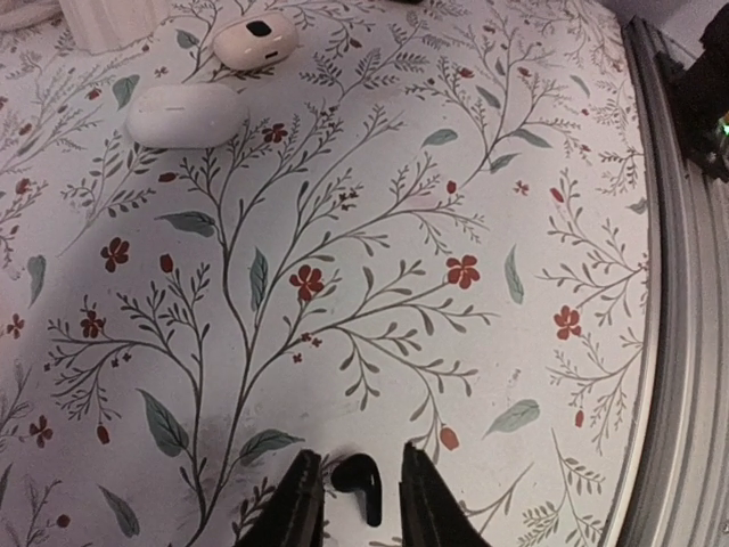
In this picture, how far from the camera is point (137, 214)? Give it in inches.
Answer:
6.7
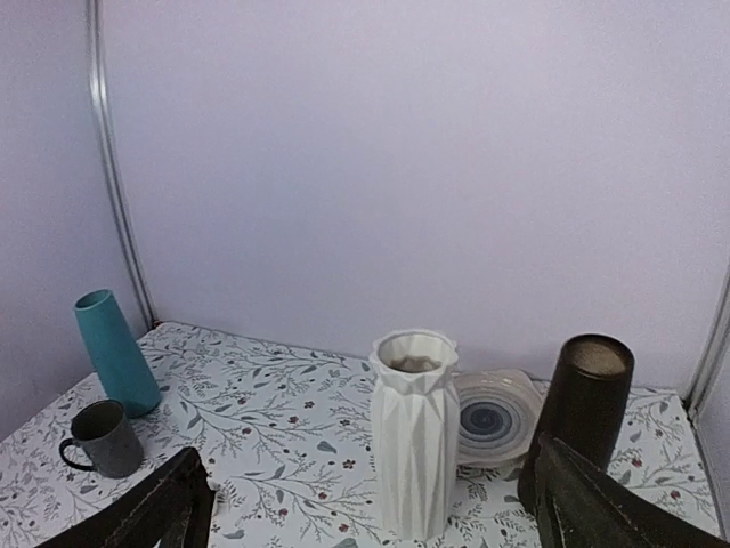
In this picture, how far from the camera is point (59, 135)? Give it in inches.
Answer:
24.5
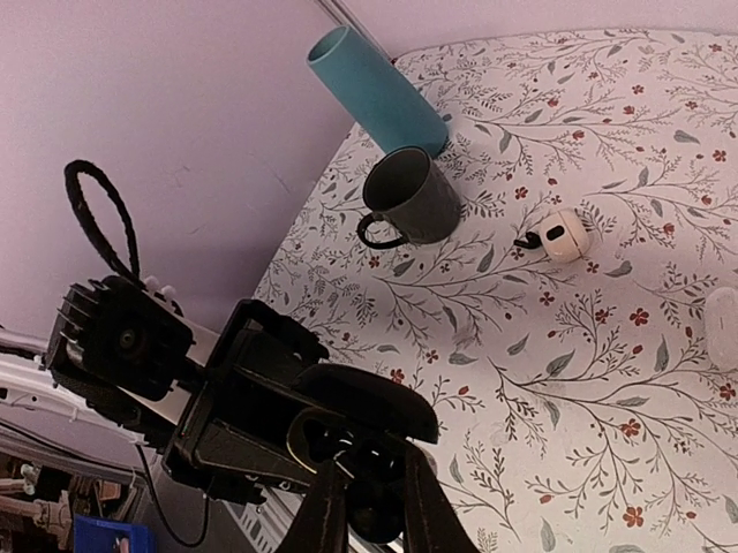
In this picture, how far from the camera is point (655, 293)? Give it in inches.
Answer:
11.2
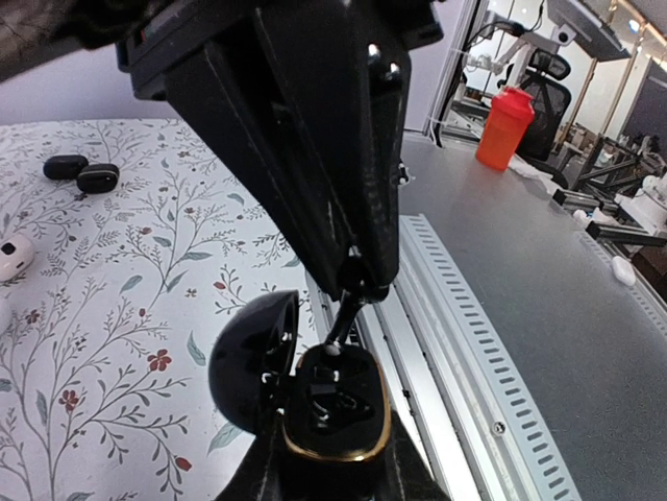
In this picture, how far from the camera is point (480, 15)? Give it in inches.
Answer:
21.8
